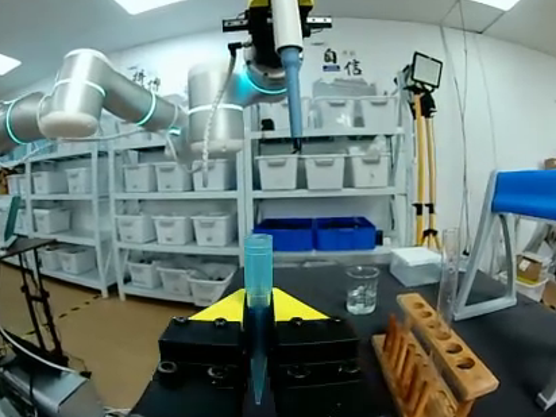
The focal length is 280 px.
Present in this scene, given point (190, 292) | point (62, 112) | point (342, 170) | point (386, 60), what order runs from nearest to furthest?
point (62, 112)
point (342, 170)
point (190, 292)
point (386, 60)

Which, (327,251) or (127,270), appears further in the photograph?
(127,270)

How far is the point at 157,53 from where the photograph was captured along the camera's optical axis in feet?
8.33

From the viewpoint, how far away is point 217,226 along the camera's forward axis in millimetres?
2082

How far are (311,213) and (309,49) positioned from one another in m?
1.54

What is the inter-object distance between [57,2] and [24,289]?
235.0 centimetres

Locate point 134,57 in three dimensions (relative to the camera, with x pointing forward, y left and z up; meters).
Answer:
(2.567, 1.600, 1.680)

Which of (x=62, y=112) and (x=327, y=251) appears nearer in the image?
(x=62, y=112)

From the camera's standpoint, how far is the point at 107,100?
52.0 cm

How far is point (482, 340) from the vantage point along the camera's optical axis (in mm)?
339

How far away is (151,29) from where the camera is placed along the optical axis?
7.551 feet

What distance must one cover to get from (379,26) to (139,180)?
2688 millimetres

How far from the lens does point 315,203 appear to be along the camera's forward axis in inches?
98.25

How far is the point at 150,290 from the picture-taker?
2182 millimetres

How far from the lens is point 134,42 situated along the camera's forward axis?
2.49m

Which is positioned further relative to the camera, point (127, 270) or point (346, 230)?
point (127, 270)

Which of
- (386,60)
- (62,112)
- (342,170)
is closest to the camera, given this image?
(62,112)

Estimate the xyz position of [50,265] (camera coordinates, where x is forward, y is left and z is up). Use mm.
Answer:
(2335, 2456, -676)

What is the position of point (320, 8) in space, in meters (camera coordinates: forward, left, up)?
(2.169, -0.430, 1.852)

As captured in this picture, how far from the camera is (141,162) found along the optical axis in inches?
100.62

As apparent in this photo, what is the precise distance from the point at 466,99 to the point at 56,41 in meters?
4.43

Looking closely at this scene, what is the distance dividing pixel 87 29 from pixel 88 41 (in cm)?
27.2

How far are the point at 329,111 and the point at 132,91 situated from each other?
158.6 centimetres
